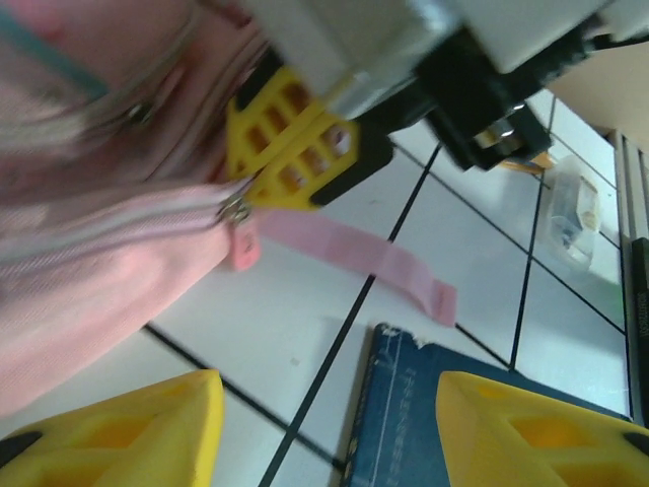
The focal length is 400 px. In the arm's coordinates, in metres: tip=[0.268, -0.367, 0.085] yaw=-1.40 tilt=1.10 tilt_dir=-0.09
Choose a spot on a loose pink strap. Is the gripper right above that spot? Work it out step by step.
Loose pink strap: pixel (355, 258)
Where the gripper would land: (236, 434)
Offset right in the picture ≈ 0.054 m
Offset up in the picture ≈ 0.091 m
Picture right, in the arm's axes = (cos(yaw), sin(yaw)) = (cos(-1.40), sin(-1.40)) = (0.170, -0.985)
Picture up, in the arm's axes = (-sin(yaw), cos(yaw)) = (0.985, 0.170)
Move = offset right × picture right + offset up × picture up = 0.054 × (0.170, -0.985) + 0.091 × (0.985, 0.170) = (0.099, -0.038) m
Goal = tip + move = (0.268, -0.367) + (0.099, -0.038) = (0.367, -0.405) m
Distance to move = √(0.099² + (-0.038)²) = 0.106 m
Lined up (within 0.02 m)? 0.106 ≥ 0.02, so no
